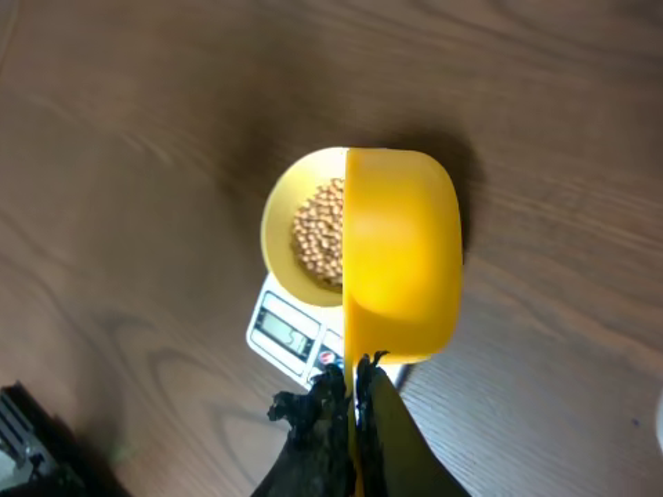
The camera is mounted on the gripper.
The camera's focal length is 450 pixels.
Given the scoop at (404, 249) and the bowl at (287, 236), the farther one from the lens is the bowl.
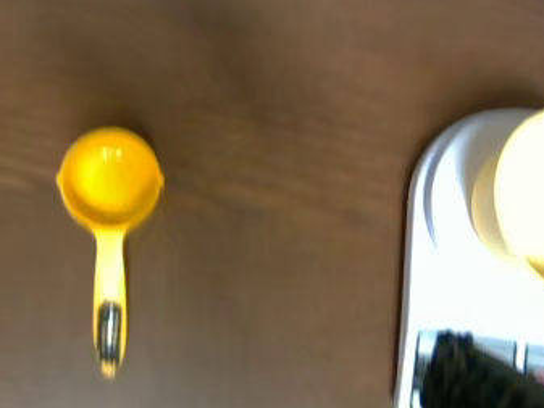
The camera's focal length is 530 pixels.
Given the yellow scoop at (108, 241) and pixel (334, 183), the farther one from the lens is pixel (334, 183).
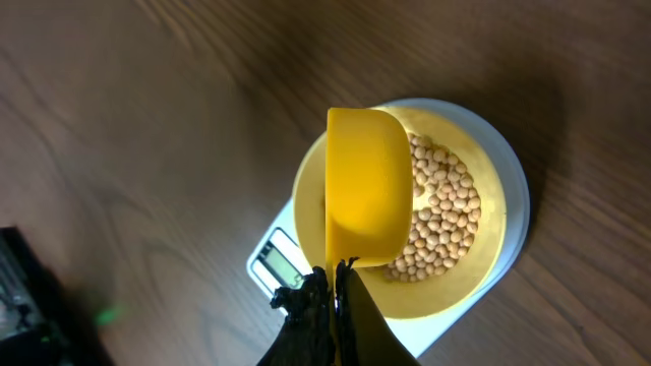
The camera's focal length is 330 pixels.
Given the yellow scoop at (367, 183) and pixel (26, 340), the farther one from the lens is pixel (26, 340).
